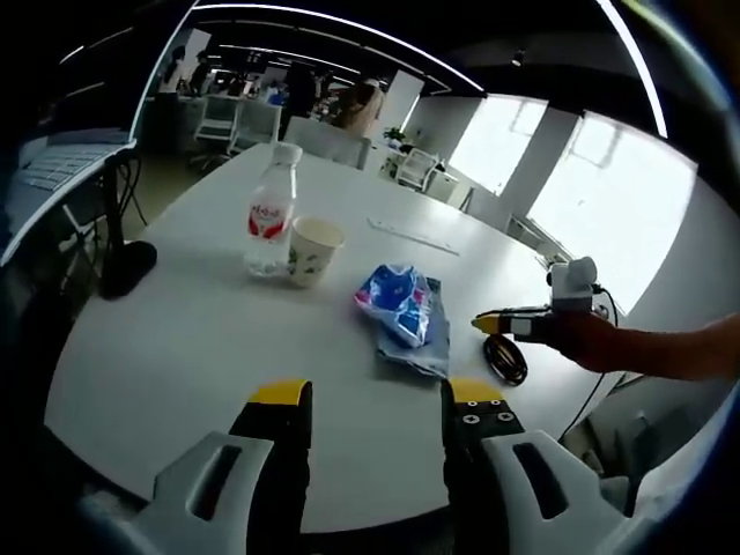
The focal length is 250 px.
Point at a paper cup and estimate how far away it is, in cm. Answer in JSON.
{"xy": [312, 250], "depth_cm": 28.4}
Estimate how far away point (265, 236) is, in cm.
26.8
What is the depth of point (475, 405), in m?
0.083
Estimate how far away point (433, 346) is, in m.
0.335
